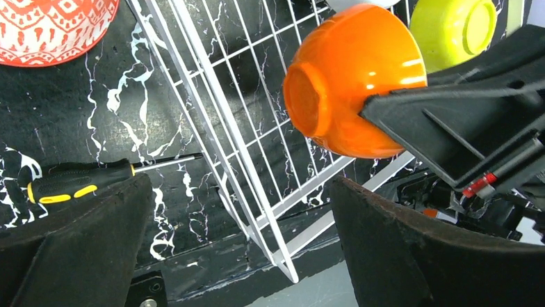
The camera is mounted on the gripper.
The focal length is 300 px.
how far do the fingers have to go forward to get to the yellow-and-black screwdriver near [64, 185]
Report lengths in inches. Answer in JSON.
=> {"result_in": 2.0}
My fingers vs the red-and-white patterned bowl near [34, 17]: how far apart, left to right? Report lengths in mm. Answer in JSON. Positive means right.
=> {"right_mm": -153}
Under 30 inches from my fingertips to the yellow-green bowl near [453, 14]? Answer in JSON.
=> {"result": true}
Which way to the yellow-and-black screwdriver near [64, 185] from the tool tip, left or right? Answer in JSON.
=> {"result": "left"}
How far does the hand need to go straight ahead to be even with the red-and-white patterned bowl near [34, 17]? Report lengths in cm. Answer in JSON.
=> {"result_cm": 12.9}
